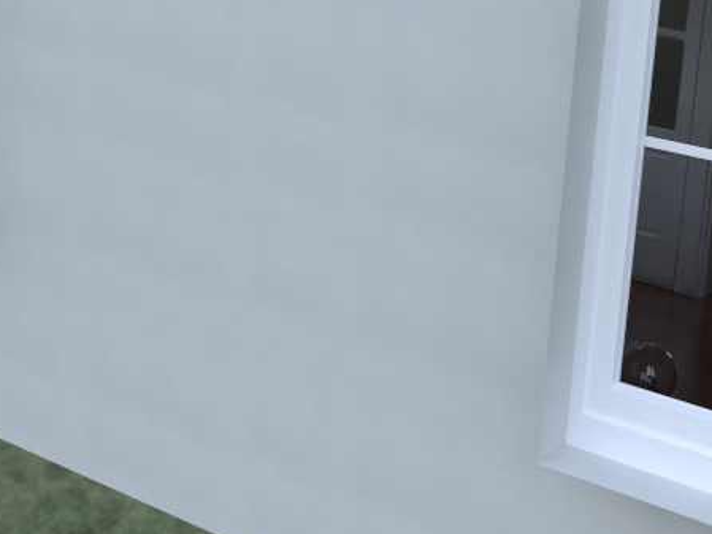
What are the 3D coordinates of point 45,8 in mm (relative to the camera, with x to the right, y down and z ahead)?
(-905, -758, 4176)

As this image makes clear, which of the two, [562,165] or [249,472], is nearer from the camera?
[562,165]

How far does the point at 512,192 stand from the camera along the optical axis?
3.31 m

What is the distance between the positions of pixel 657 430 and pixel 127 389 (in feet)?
5.91

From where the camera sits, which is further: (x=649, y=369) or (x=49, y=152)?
(x=649, y=369)

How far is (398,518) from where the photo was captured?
3759 millimetres

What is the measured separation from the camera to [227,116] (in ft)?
12.5

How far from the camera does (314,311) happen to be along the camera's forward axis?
378 centimetres

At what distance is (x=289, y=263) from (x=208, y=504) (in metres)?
0.82

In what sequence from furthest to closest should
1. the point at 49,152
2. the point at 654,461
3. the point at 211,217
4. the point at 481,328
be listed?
the point at 49,152
the point at 211,217
the point at 481,328
the point at 654,461

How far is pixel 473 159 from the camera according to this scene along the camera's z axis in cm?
336

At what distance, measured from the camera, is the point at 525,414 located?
343 centimetres

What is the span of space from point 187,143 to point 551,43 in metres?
1.21

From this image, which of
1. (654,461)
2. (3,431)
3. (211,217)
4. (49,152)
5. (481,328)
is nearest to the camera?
(654,461)

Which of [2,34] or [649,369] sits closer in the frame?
[2,34]

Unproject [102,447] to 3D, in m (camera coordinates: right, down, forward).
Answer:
(-0.75, 0.53, 4.43)

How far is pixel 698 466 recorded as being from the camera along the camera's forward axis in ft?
9.89

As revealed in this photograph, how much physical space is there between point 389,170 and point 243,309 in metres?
0.67

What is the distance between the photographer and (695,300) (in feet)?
20.5

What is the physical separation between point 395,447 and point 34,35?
5.39ft

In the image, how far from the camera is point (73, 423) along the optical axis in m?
4.49

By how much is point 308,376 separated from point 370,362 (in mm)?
221

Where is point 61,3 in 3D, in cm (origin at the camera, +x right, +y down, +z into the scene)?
(-85, -76, 413)
